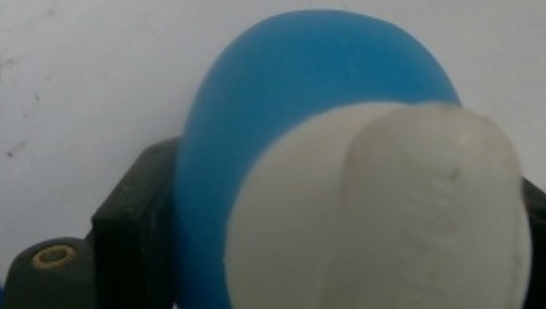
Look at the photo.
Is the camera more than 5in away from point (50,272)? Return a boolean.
False
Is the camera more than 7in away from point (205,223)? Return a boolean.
False
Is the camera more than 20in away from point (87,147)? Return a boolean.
False
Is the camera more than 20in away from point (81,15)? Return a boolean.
False
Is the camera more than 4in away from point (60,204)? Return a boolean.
True
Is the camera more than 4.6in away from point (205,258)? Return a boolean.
False
